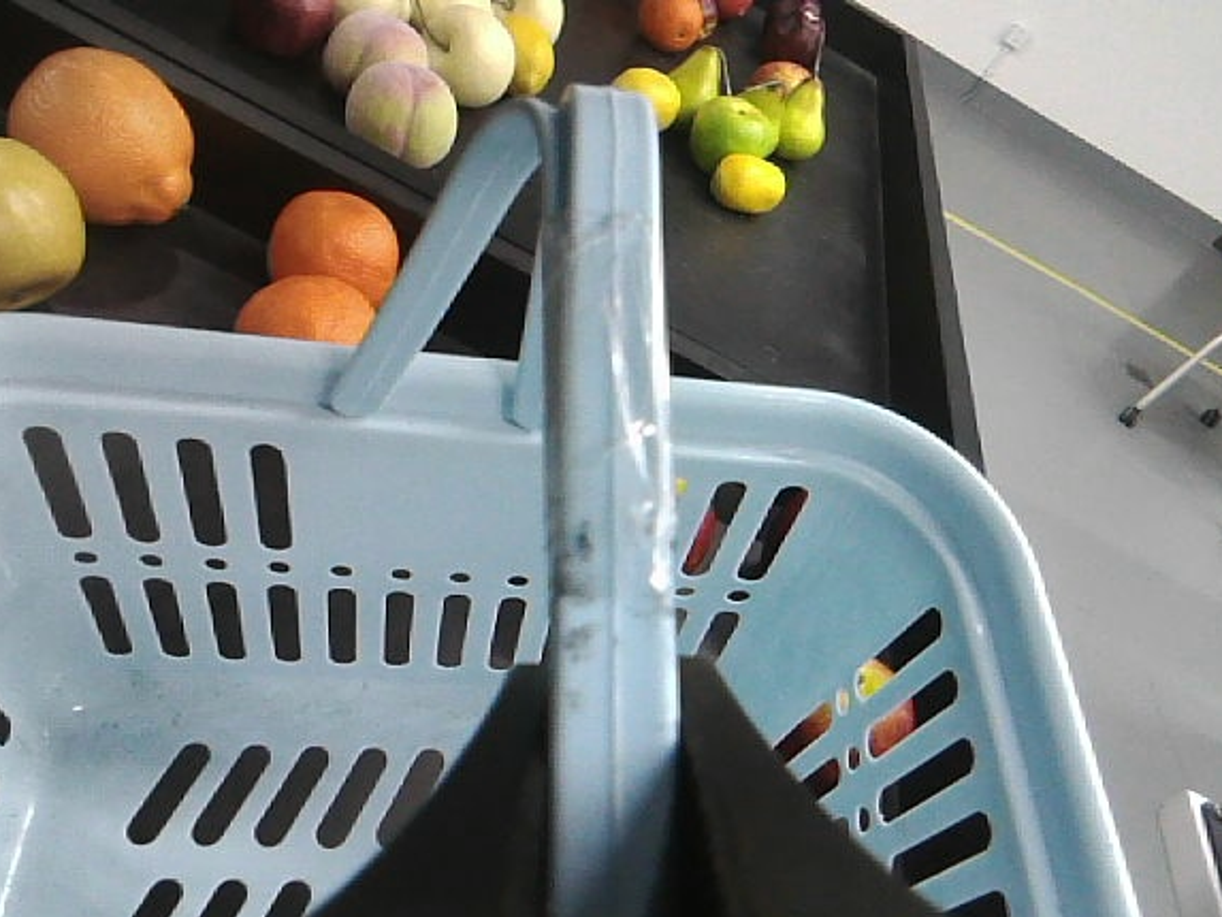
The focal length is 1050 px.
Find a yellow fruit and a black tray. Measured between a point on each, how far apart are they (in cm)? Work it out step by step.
Yellow fruit: pixel (747, 182), depth: about 100.2 cm
Black tray: pixel (828, 293), depth: about 100.0 cm
Offset across the image: about 13.1 cm
Depth offset = 100.2 - 100.0 = 0.2 cm
Distance = sqrt(offset across the image^2 + depth offset^2) = sqrt(13.1^2 + 0.2^2) = 13.1 cm
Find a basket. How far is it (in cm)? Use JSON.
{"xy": [244, 606], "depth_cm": 30.5}
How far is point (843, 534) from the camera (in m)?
0.28
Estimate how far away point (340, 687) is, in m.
0.34
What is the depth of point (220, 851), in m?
0.32
